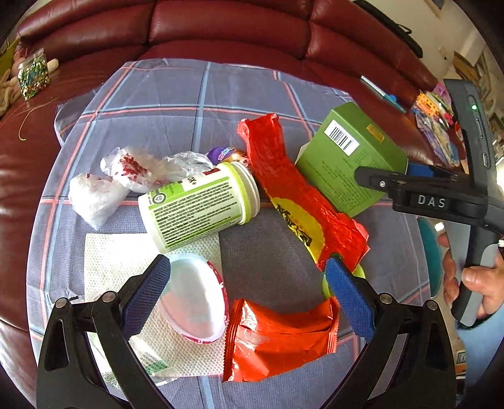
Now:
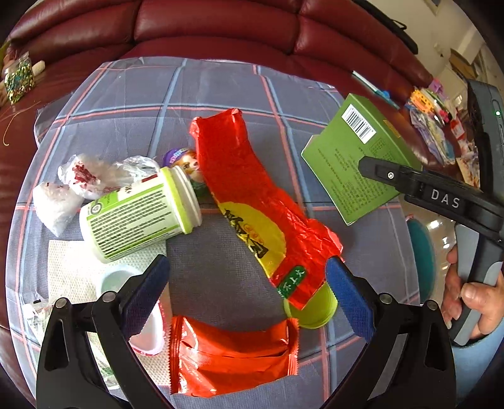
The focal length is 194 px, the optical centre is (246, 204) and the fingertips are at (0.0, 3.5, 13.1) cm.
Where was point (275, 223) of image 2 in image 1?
[313, 216]
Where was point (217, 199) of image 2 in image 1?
[269, 194]
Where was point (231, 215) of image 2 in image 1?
[281, 208]
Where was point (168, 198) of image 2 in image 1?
[234, 190]
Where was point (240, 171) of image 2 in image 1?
[280, 170]
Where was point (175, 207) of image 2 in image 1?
[240, 198]
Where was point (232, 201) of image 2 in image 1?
[278, 196]
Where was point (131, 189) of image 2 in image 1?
[195, 181]
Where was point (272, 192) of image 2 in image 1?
[307, 189]
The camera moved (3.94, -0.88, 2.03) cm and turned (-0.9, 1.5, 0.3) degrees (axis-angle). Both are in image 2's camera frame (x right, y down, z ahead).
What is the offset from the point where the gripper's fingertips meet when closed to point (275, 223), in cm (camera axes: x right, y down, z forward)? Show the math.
In image 1: (313, 216)
Lens distortion: too large to triangulate
Depth by eye ~ 18.1 cm
Right of the camera = (x - centre x) * depth / focal length = (275 - 246) * 18.1 / 194 = 2.7 cm
Down from the camera = (y - centre y) * depth / focal length = (223 - 204) * 18.1 / 194 = 1.8 cm
From the fingertips = (right, down, depth) - fingertips = (2.7, 1.8, 18.1) - (0.0, 3.5, 13.1) = (2.7, -1.7, 5.0) cm
Between the fingers? no
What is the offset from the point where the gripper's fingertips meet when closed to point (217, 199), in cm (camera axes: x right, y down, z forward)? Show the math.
In image 1: (269, 194)
Lens distortion: small
Without the rotation = (269, 194) rotated by (0.9, -1.5, -0.3) degrees = (264, 191)
Disparity in x = 264 - 217 = 47 px
Pixels from centre = 264 - 246 = 18 px
Depth = (focal length * move right - pixels from centre * move ahead) / disparity = (194 * 3.94 - 18 * 2.03) / 47 = (764.36 - 36.54) / 47 = 727.82 / 47 = 15.5 cm
Right of the camera = (x - centre x) * depth / focal length = (217 - 246) * 15.5 / 194 = -2.3 cm
Down from the camera = (y - centre y) * depth / focal length = (199 - 204) * 15.5 / 194 = -0.4 cm
From the fingertips = (right, down, depth) - fingertips = (-2.3, -0.4, 15.5) - (0.0, 3.5, 13.1) = (-2.3, -3.9, 2.4) cm
Between the fingers? no
